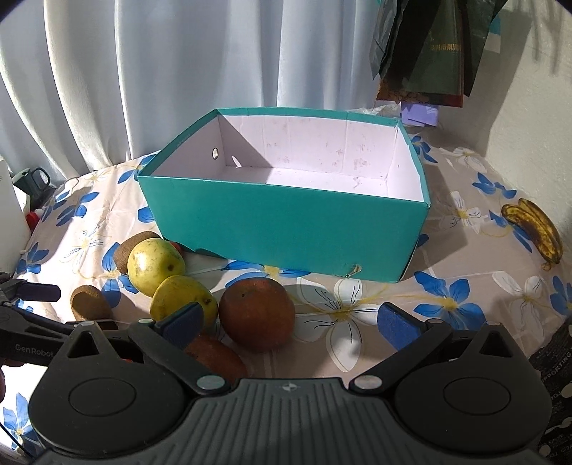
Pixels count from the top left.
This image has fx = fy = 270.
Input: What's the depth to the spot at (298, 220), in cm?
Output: approx. 23.6 cm
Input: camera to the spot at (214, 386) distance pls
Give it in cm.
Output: approx. 5.4 cm
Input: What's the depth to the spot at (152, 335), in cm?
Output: approx. 7.6 cm
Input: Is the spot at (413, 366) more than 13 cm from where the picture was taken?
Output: no
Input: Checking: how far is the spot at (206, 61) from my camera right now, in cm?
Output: approx. 44.2 cm
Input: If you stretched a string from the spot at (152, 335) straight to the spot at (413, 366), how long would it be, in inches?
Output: approx. 3.1 in
